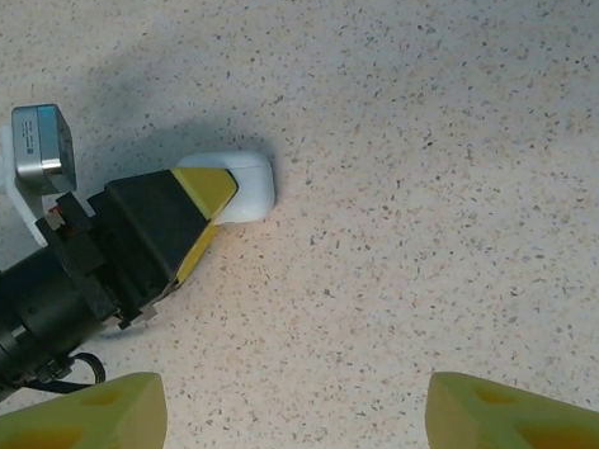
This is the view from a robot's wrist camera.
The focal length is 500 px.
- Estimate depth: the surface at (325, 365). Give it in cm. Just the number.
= 28.4
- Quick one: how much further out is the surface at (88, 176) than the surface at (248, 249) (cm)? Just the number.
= 6.5
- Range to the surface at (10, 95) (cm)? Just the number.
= 43.4
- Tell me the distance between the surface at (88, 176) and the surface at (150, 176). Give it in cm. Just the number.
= 14.8
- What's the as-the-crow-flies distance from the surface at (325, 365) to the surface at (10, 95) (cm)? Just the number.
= 36.9
